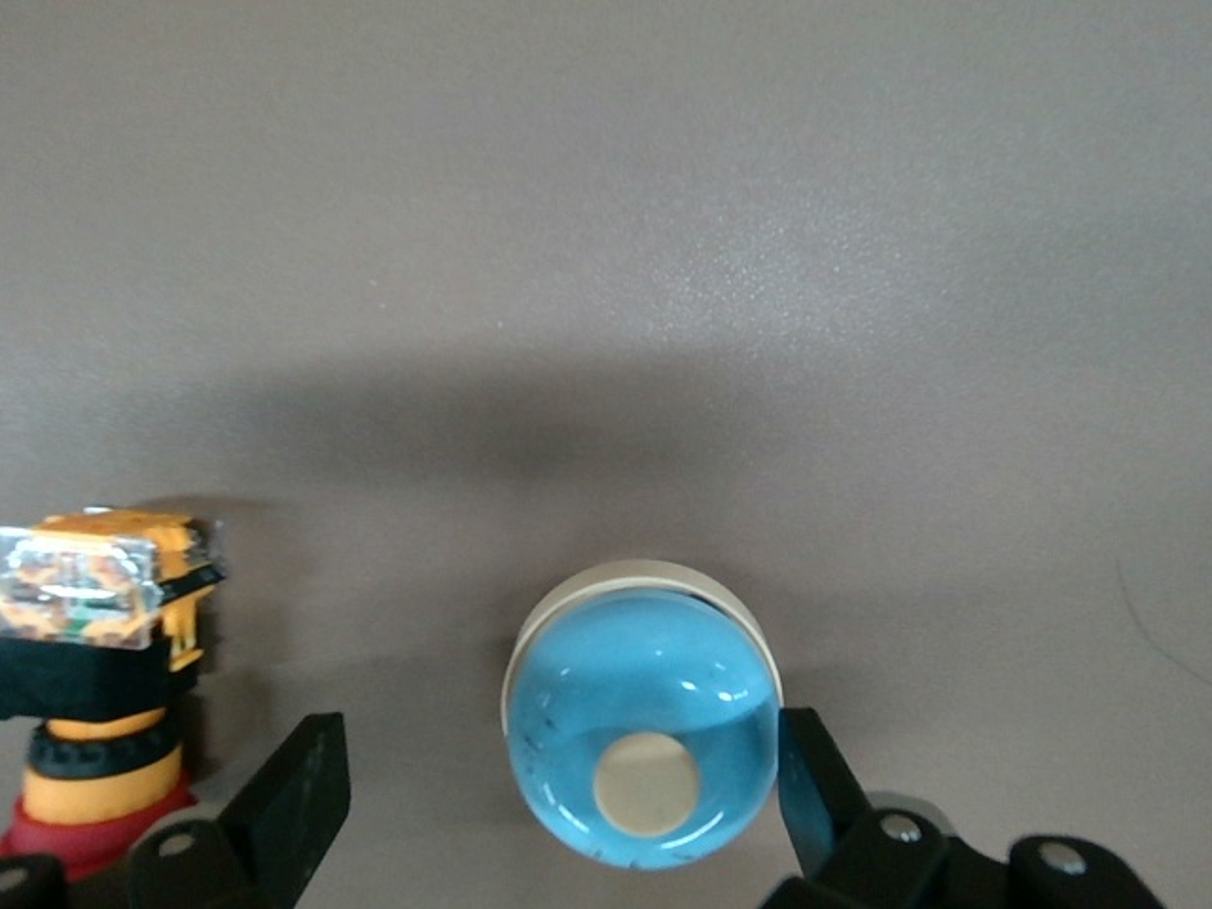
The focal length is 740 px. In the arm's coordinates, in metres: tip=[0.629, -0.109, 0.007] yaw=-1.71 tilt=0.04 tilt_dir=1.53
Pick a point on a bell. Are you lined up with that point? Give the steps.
Bell: pixel (644, 739)
Where the gripper would land: (561, 724)
Gap right in the picture ≈ 0.018 m
Gap up in the picture ≈ 0.009 m (measured in the arm's xy plane; from this camera angle, the point appears below the landing spot)
Picture right, in the arm's axes = (cos(yaw), sin(yaw)) = (cos(-1.71), sin(-1.71)) = (-0.139, -0.990)
Picture up, in the arm's axes = (-sin(yaw), cos(yaw)) = (0.990, -0.139)
Move = gap right × picture right + gap up × picture up = 0.018 × (-0.139, -0.990) + 0.009 × (0.990, -0.139) = (0.006, -0.019) m
New position = tip + move = (0.629, -0.109) + (0.006, -0.019) = (0.635, -0.128) m
Distance to move = √(0.006² + (-0.019)²) = 0.01992 m
Lined up (within 0.02 m)? 0.01992 < 0.02, so yes
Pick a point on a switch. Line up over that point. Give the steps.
Switch: pixel (95, 663)
Where the gripper would land: (561, 724)
Gap right in the picture ≈ -0.095 m
Gap up in the picture ≈ 0.020 m
Picture right, in the arm's axes = (cos(yaw), sin(yaw)) = (cos(-1.71), sin(-1.71)) = (-0.139, -0.990)
Picture up, in the arm's axes = (-sin(yaw), cos(yaw)) = (0.990, -0.139)
Move = gap right × picture right + gap up × picture up = -0.095 × (-0.139, -0.990) + 0.020 × (0.990, -0.139) = (0.033, 0.091) m
New position = tip + move = (0.629, -0.109) + (0.033, 0.091) = (0.662, -0.018) m
Distance to move = √(0.033² + 0.091²) = 0.097 m
Lined up before the move (within 0.02 m)? 0.097 ≥ 0.02, so no
